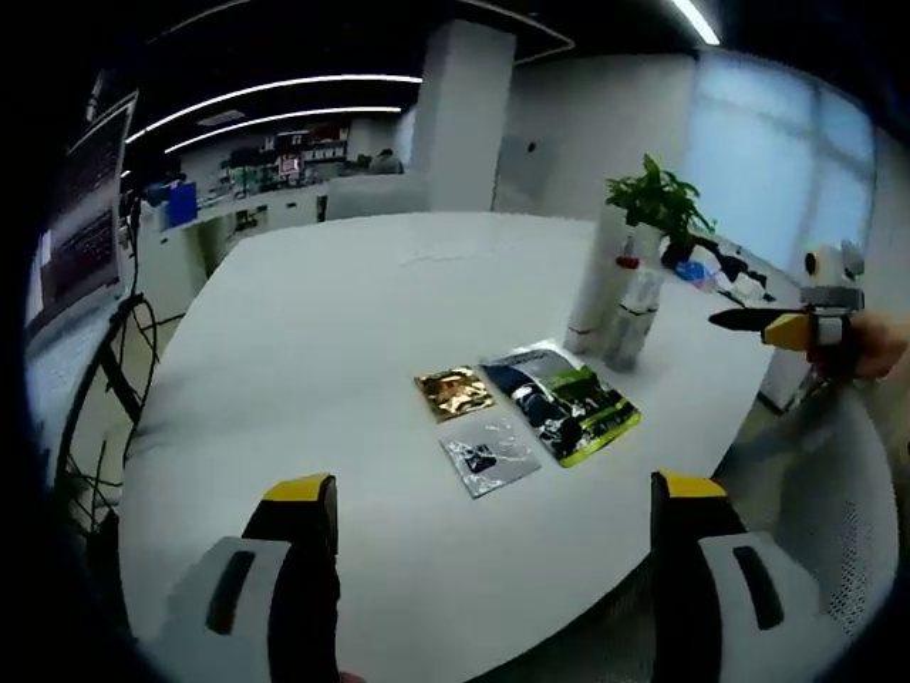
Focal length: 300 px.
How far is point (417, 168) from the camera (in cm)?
253.3
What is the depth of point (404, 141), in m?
4.62
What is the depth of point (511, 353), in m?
0.35
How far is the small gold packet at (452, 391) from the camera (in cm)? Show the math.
Actual size ≈ 6.1 cm
Edges: (427, 400), (483, 381)
Size in pixels = sqrt((483 - 427)^2 + (400 - 381)^2) = 59 px
Distance = focal length * actual size / size in pixels = 300 * 6.1 / 59 = 31.0 cm
